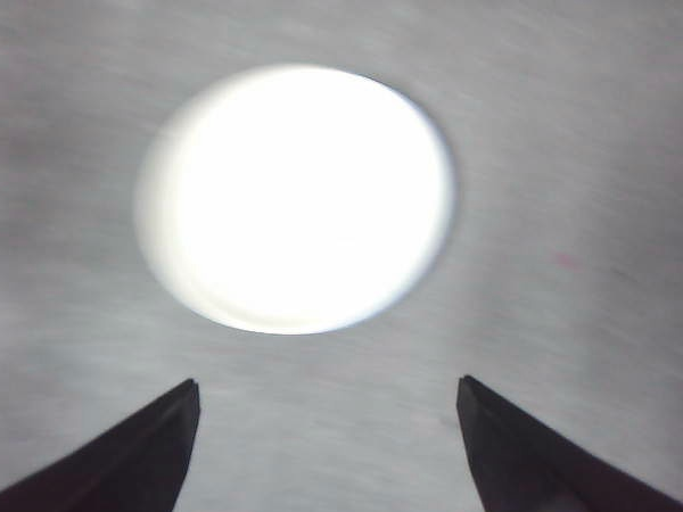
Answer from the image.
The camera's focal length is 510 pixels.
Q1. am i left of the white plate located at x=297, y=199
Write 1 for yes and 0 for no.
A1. 0

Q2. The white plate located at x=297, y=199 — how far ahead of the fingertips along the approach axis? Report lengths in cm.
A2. 27.4cm

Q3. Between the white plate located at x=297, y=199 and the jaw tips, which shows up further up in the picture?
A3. the white plate located at x=297, y=199

